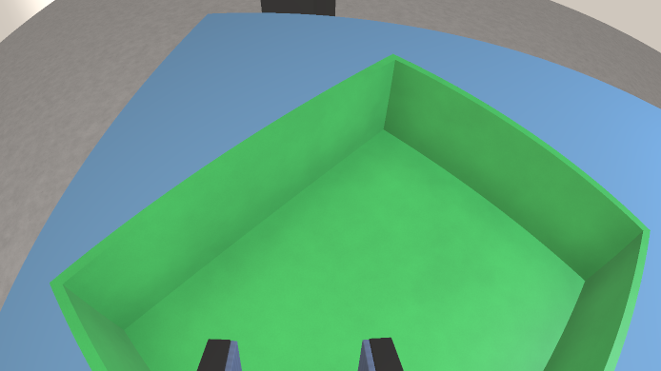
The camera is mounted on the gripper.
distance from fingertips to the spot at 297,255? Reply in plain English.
It's 16 cm.
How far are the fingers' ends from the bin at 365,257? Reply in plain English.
Around 16 cm, I'd say.
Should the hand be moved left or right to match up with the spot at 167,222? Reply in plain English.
Hmm, left.
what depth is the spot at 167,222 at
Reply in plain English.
19 cm or so.
